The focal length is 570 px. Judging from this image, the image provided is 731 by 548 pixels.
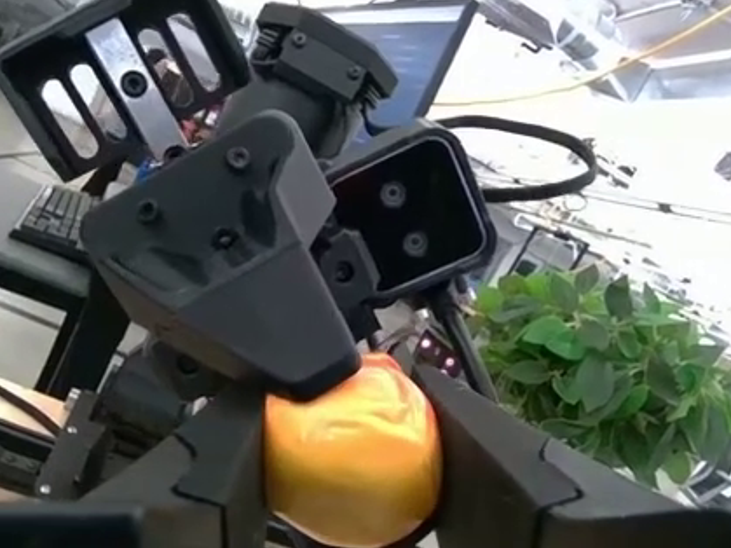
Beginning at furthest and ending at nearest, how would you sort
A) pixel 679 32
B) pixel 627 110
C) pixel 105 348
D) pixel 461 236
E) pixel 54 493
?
pixel 627 110 → pixel 679 32 → pixel 105 348 → pixel 54 493 → pixel 461 236

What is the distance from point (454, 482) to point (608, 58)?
14.972 feet

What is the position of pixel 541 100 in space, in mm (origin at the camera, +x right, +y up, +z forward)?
(1201, 1201, 4167)

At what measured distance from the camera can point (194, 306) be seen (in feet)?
0.33

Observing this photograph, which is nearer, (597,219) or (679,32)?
(679,32)

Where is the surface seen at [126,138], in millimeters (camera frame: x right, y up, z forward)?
(-64, 36, 145)

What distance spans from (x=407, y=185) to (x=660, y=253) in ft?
15.99

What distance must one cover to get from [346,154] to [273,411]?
11.8 cm

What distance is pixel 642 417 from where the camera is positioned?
0.41 metres

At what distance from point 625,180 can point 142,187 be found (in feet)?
15.65

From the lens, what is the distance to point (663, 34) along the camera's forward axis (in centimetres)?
400.3

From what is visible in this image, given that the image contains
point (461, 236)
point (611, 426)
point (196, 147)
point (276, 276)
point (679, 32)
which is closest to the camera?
point (276, 276)

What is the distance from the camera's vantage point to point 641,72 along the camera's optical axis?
4.13m

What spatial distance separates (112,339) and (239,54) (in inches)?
34.16

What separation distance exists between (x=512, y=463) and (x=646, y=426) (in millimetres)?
398

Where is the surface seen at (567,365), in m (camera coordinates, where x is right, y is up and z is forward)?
(0.142, -0.066, 0.424)

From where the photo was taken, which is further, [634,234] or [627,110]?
[634,234]

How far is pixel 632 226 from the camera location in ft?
15.04

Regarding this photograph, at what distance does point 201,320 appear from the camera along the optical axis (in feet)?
0.32

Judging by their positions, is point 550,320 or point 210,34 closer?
point 210,34

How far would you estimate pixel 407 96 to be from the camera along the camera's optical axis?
79.6 centimetres

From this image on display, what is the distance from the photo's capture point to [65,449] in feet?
1.74

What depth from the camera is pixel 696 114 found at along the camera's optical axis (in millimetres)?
4071
